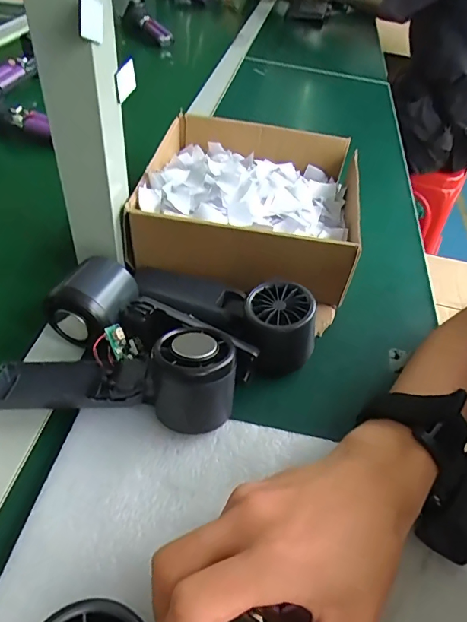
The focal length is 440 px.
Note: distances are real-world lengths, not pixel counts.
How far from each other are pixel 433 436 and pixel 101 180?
0.938 ft

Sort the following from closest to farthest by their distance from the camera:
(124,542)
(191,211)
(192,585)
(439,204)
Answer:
(192,585), (124,542), (191,211), (439,204)

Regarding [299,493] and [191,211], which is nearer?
[299,493]

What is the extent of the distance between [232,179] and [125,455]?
10.07 inches

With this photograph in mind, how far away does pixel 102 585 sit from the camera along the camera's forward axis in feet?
0.768

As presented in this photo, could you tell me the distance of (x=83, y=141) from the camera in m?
0.314

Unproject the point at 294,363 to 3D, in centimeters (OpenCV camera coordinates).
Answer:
(4.9, 4.3, 35.4)

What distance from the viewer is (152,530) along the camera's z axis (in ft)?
0.833

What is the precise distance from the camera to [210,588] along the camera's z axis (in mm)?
170

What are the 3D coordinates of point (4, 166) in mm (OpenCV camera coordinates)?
(-315, -198, 603)

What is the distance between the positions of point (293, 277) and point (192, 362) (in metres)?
0.151

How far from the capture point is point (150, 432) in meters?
0.299

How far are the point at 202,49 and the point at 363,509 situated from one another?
148.5 cm

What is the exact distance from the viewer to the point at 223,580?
6.76 inches

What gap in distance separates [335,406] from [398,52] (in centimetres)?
131.4

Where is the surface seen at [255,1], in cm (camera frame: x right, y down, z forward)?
(6.2, -88.5, 125.0)

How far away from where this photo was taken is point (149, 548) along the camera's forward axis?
0.809 feet

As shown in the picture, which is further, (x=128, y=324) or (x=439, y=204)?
(x=439, y=204)

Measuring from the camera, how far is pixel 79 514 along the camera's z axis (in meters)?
0.255

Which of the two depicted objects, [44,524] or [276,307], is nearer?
[44,524]

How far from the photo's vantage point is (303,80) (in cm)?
92.8

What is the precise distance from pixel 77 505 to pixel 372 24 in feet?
4.497

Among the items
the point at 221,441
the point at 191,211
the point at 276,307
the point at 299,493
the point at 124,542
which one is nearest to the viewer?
the point at 299,493
